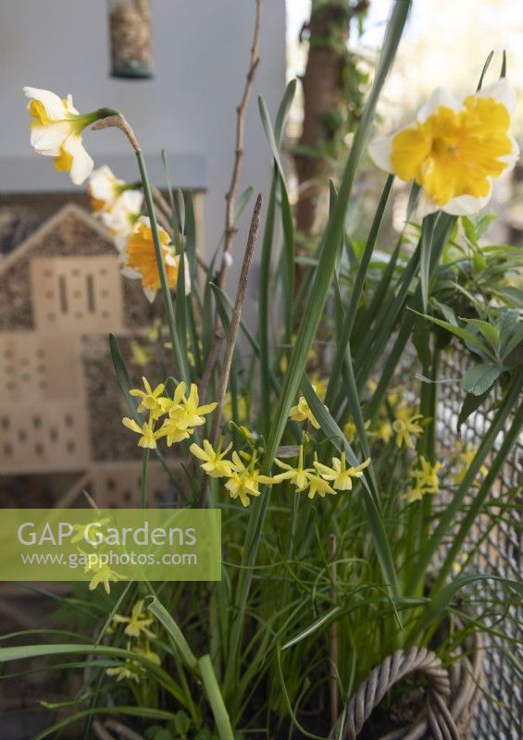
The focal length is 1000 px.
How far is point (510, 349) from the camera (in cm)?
69.2
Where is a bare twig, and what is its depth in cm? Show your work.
Pixel: (233, 326)
Edge pixels: (203, 501), (261, 196)
Apparent span = √((261 - 203)² + (501 - 196)²) = 310 px
Actual span ≈ 20.2 cm
Depth = focal length × actual span / apparent span = 1000 × 20.2 / 310 = 65.2 cm
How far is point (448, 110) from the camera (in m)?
0.608
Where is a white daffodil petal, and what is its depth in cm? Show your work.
Pixel: (78, 160)
Edge pixels: (72, 135), (83, 181)
Apparent span = √((83 - 72)² + (181 - 135)²) = 47 px
Actual span ≈ 3.3 cm
Depth = focal length × actual span / apparent span = 1000 × 3.3 / 47 = 70.2 cm
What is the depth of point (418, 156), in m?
0.613
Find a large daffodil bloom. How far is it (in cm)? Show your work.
Pixel: (454, 148)
Edge pixels: (404, 179), (515, 105)
Apparent span = √((515 - 404)² + (179 - 105)²) = 133 px
Actual span ≈ 8.2 cm
Depth = focal length × actual span / apparent span = 1000 × 8.2 / 133 = 61.7 cm
